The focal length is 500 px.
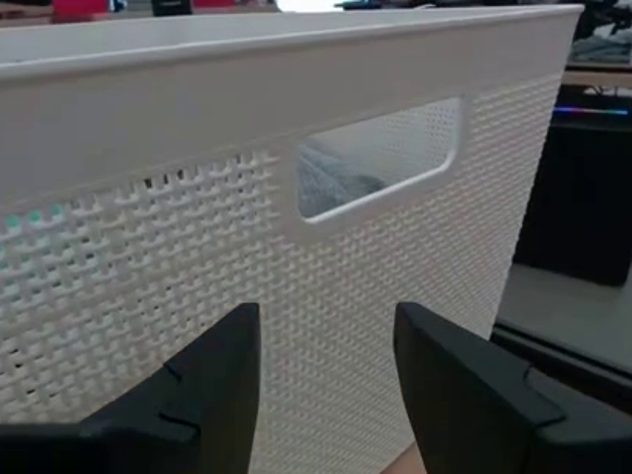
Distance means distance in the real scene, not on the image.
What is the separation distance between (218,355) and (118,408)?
0.062ft

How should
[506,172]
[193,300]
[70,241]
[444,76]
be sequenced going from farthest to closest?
[506,172], [444,76], [193,300], [70,241]

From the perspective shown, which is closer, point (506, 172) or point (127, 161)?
point (127, 161)

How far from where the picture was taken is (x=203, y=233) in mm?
114

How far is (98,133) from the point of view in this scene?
0.089 metres

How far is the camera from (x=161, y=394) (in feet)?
0.209

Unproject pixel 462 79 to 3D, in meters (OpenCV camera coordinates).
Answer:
(0.046, -0.050, 0.163)

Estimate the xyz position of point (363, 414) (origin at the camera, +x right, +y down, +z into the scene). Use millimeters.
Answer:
(20, 75, 214)

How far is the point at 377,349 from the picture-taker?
0.198 meters

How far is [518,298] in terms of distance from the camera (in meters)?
1.992

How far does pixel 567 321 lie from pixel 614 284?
1.157ft

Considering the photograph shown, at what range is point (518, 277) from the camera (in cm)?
214.0

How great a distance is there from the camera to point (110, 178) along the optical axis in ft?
0.308

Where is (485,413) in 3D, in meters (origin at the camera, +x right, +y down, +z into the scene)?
(0.023, 0.024, 0.070)

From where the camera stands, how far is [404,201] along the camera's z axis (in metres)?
0.165

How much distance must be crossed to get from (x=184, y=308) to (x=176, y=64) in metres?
0.056

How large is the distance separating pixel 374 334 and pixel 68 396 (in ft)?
0.372

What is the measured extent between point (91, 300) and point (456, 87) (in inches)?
4.91

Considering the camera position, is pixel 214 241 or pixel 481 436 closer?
pixel 481 436

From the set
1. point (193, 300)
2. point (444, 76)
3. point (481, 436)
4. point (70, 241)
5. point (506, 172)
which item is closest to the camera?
point (481, 436)

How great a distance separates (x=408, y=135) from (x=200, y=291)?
9.77 inches

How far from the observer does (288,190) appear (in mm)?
127

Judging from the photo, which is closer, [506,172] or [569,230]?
[506,172]
